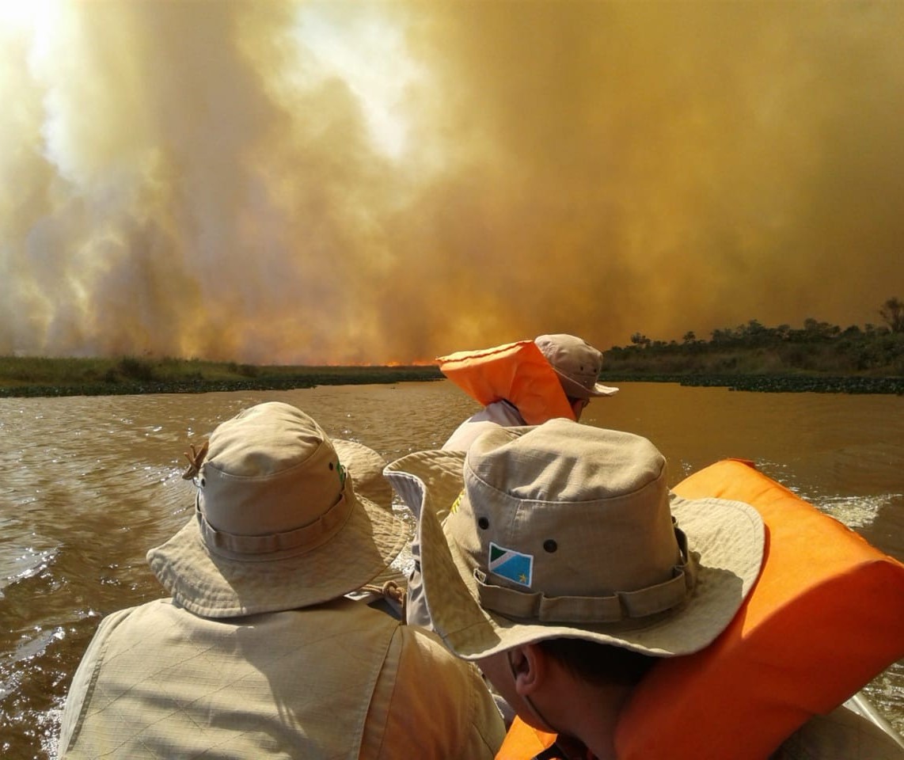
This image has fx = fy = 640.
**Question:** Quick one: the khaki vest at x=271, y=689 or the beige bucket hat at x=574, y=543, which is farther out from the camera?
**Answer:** khaki vest

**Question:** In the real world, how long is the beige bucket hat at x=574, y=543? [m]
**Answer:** 0.327

